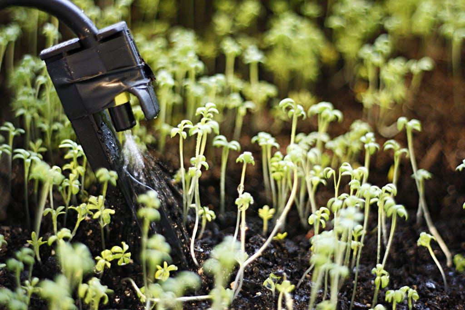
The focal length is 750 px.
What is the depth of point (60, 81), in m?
0.176
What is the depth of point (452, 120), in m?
0.277
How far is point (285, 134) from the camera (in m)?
0.271
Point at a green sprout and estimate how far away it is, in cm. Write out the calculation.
Location: (421, 185)
Opposite edges: (403, 116), (447, 266)
Size in the image = √((447 − 403)² + (266 − 116)²) = 156 px
Actual size ≈ 4.7 cm
Depth = focal length × actual size ÷ size in the image = 750 × 4.7 ÷ 156 = 22.6 cm
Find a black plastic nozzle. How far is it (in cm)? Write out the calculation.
Location: (101, 76)
Opposite edges: (40, 55), (155, 96)
Size in the image = √((155 − 40)² + (96 − 55)²) = 122 px
Actual size ≈ 2.9 cm
Depth = focal length × actual size ÷ size in the image = 750 × 2.9 ÷ 122 = 17.8 cm
